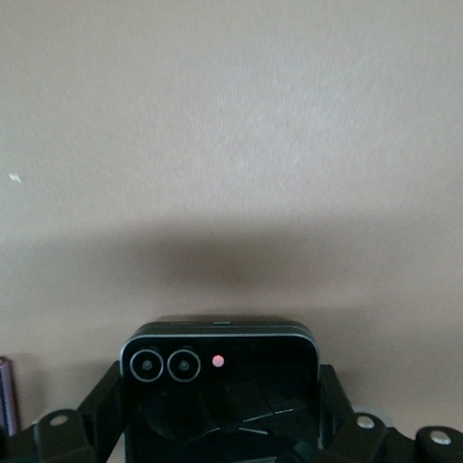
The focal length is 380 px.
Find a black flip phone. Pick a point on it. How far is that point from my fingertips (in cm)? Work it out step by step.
Where the fingertips would meet: at (223, 377), depth ≈ 16.4 cm
Black flip phone: at (221, 391), depth ≈ 13.2 cm
Ahead = object depth - fingertip depth = 13.2 - 16.4 = -3.2 cm
Right of the fingertips ≈ 0.1 cm
Down from the fingertips ≈ -0.7 cm
Total distance = √(ahead² + right² + down²) = √((-3.2)² + 0.1² + (-0.7)²) = 3.3 cm
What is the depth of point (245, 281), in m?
0.16
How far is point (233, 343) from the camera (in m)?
0.13
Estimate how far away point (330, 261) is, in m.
0.16
